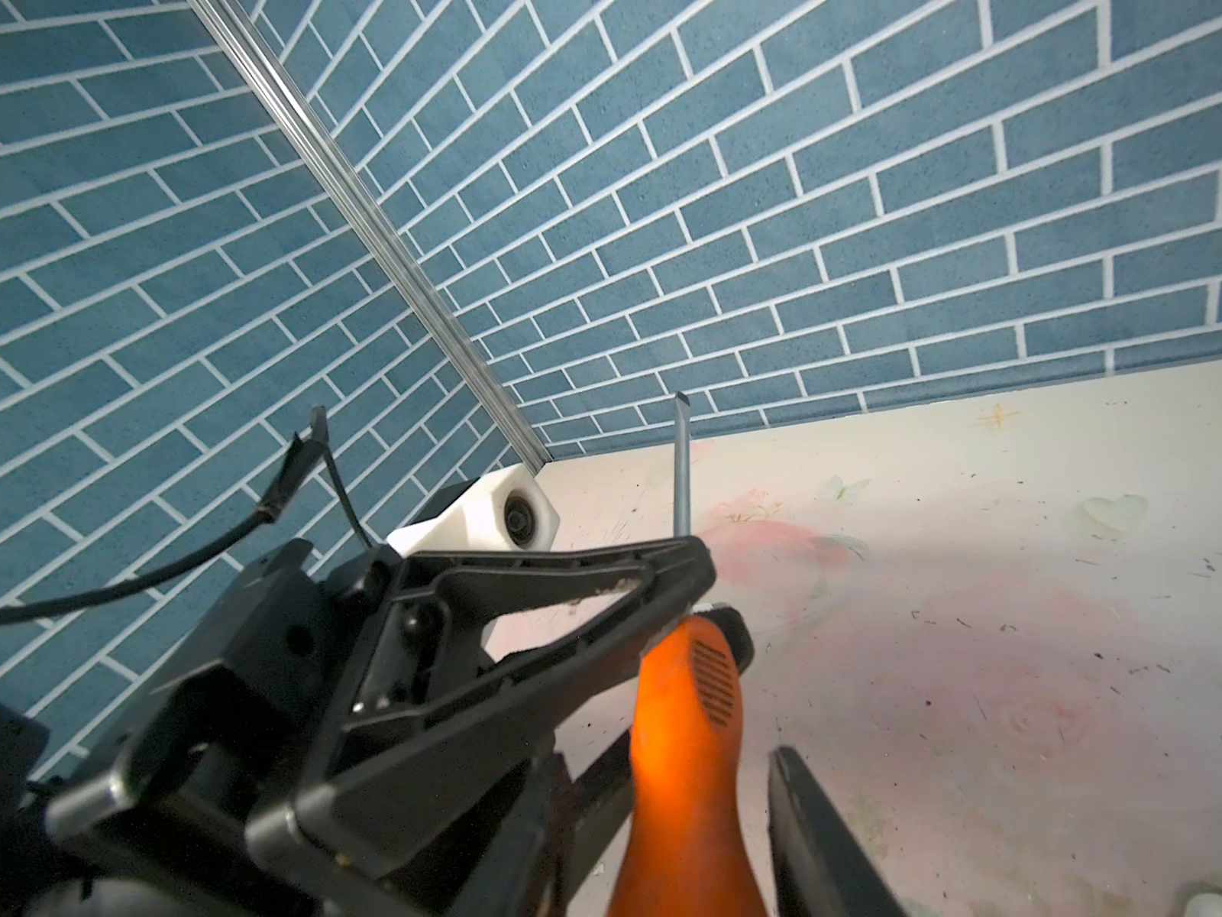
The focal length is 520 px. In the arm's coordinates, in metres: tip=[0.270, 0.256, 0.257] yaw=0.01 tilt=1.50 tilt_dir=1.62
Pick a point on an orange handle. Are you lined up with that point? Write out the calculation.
Orange handle: at (686, 867)
Where the gripper would land if it went straight down: (656, 776)
Gap right in the image ~ 0.010 m
Gap up in the image ~ -0.019 m
Image right, in the arm's axes = (cos(yaw), sin(yaw)) = (cos(0.01), sin(0.01)) = (1.000, 0.010)
Image up, in the arm's axes = (-sin(yaw), cos(yaw)) = (-0.010, 1.000)
Move = gap right * image right + gap up * image up = 0.010 * (1.000, 0.010) + (-0.019) * (-0.010, 1.000) = (0.010, -0.019) m
New position = tip + move = (0.270, 0.256) + (0.010, -0.019) = (0.280, 0.237) m
Distance to move = sqrt(0.010**2 + (-0.019)**2) = 0.021 m
Lined up (within 0.02 m)? 0.021 >= 0.02, so no
